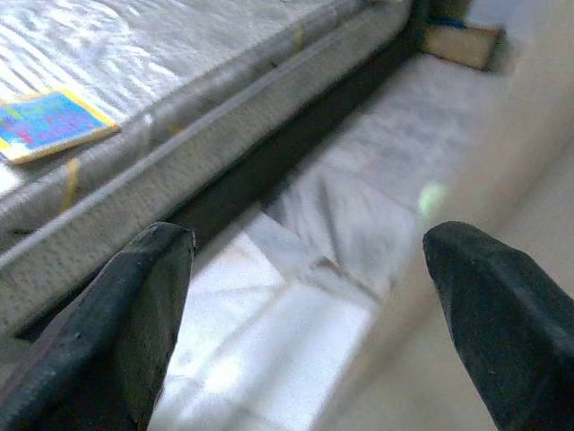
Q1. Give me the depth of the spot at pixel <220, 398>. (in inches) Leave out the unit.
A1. 28.3

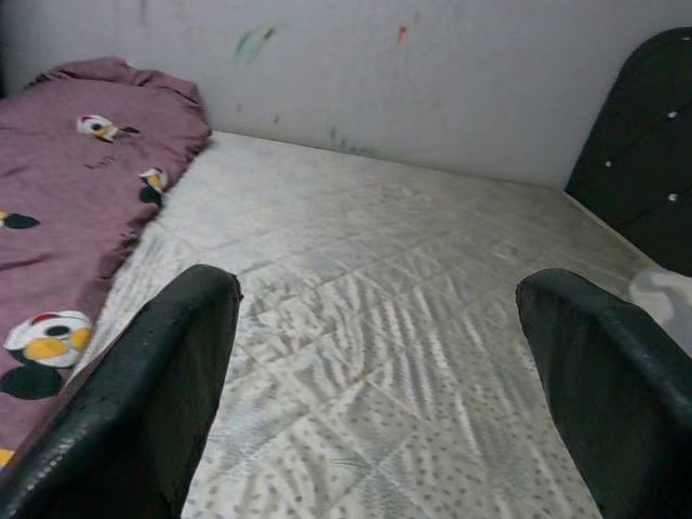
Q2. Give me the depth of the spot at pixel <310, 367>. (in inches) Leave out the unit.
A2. 23.0

